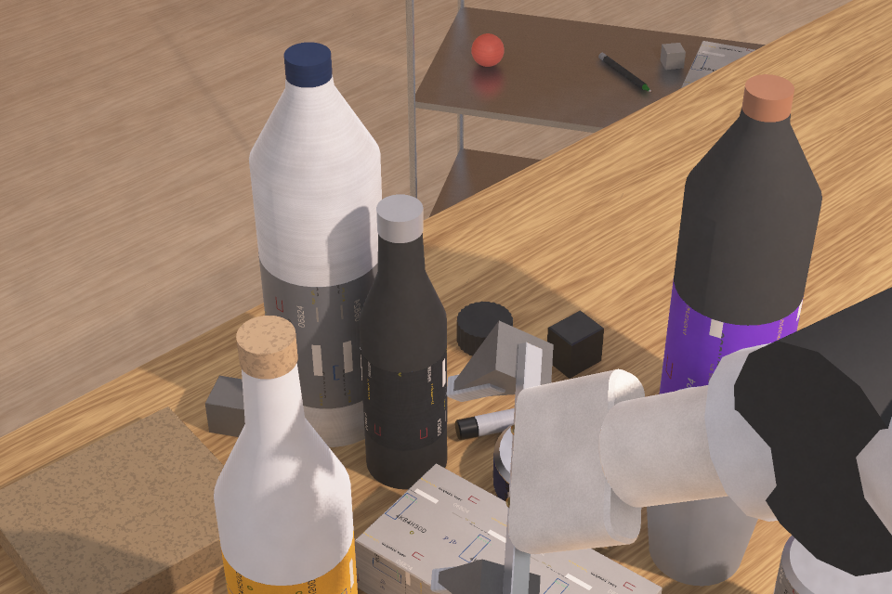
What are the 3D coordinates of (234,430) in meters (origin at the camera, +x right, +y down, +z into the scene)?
(-0.158, 0.100, 1.118)

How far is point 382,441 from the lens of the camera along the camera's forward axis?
41.55 inches

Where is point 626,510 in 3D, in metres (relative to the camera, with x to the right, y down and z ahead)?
(0.077, 0.091, 0.636)

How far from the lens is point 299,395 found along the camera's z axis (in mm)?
778

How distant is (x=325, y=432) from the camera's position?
3.621 ft

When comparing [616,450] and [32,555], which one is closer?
[616,450]

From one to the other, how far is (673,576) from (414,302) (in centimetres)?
25.8

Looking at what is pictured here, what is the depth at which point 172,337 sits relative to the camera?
258.5cm

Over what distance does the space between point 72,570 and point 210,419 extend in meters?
0.171

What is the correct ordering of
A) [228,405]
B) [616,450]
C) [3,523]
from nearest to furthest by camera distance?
[616,450]
[3,523]
[228,405]

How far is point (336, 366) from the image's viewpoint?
3.487 feet

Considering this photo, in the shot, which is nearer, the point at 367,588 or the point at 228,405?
the point at 367,588

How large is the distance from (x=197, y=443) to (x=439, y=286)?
10.89 inches

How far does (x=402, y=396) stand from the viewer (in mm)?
1022

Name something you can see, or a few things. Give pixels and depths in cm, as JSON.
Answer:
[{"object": "bottle", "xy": [741, 239], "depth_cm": 94.0}]

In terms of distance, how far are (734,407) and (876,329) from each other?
70 mm

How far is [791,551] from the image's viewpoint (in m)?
0.892

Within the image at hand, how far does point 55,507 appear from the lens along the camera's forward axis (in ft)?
3.385
